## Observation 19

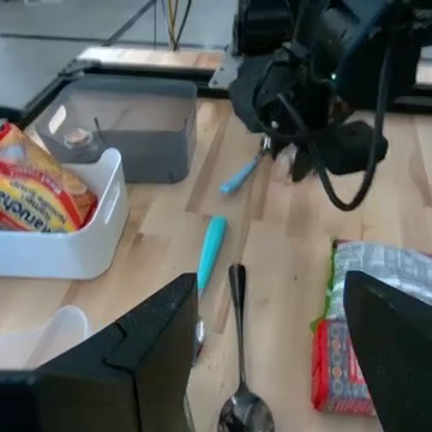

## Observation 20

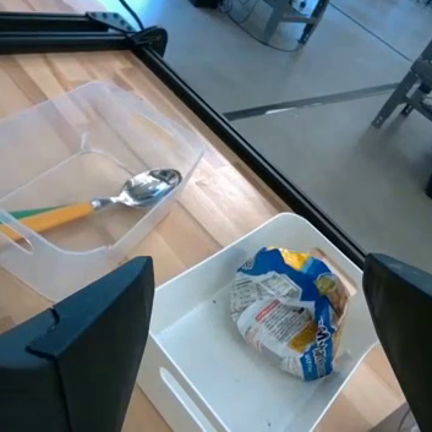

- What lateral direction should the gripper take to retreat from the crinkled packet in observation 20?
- left
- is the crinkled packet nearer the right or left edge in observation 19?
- left
